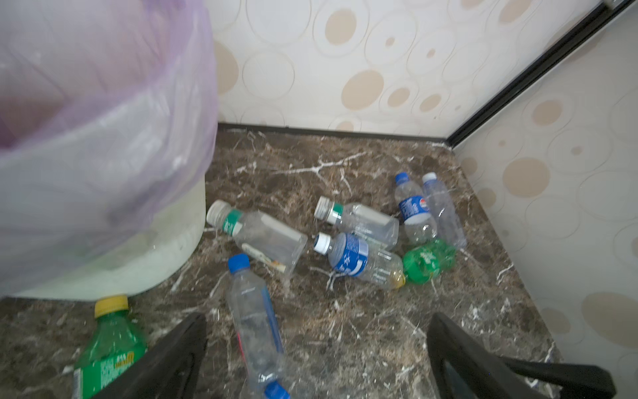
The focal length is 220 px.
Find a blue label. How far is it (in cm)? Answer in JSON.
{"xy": [353, 261], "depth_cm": 37.4}
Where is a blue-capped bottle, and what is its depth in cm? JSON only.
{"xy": [419, 223], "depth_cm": 47.4}
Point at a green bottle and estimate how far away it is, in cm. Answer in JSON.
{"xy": [430, 258], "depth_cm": 42.7}
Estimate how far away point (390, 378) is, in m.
0.368
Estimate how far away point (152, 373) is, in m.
0.065
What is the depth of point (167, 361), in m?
0.070
